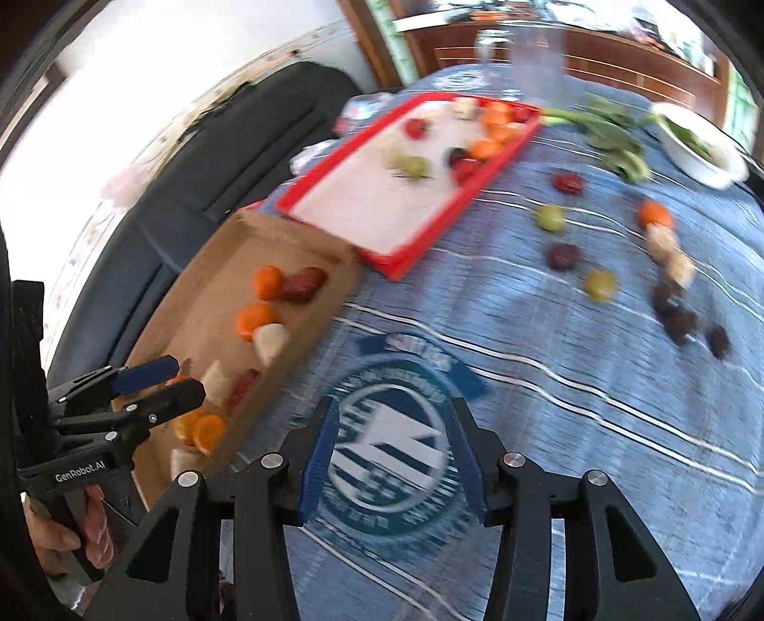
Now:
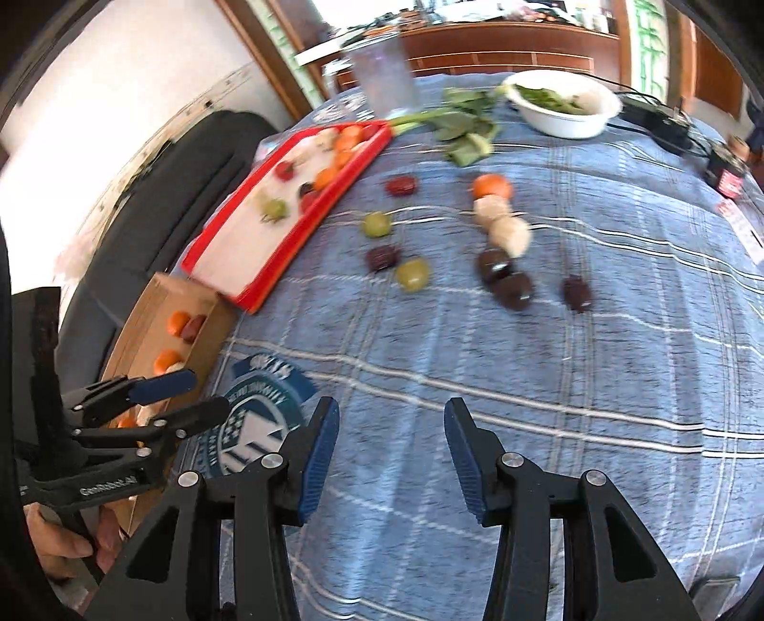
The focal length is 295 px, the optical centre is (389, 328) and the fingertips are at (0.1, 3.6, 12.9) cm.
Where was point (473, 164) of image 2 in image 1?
[637, 185]
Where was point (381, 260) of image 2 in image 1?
[567, 259]
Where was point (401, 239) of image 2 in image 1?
[577, 241]
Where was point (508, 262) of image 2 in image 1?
[680, 298]
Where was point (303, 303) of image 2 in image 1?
[469, 284]
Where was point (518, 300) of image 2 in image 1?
[682, 336]
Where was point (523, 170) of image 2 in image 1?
[679, 207]
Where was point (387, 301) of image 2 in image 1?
[572, 306]
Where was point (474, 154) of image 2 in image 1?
[635, 174]
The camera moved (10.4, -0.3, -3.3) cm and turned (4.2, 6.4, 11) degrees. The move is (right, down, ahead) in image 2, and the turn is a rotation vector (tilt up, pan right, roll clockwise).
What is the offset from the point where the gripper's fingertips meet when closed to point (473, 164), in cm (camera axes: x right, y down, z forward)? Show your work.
Same point in image 1: (637, 185)
Lens distortion: too large to triangulate
Depth by eye ≈ 24.3 cm
Right of the camera ≈ 8.1 cm
Down from the camera ≈ -15.8 cm
Offset = (right, down, depth) − fingertips = (8.1, -15.8, 24.3) − (0.1, 3.6, 12.9) = (8.0, -19.4, 11.4) cm
Is that point where the fingertips would close? no
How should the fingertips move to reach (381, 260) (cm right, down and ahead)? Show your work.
Same point in image 1: (567, 259)
Lens distortion: too large to triangulate
Depth by eye ≈ 23.0 cm
Right of the camera ≈ -0.6 cm
Down from the camera ≈ -5.5 cm
Offset = (right, down, depth) − fingertips = (-0.6, -5.5, 23.0) − (0.1, 3.6, 12.9) = (-0.7, -9.1, 10.1) cm
Is that point where the fingertips would close? no
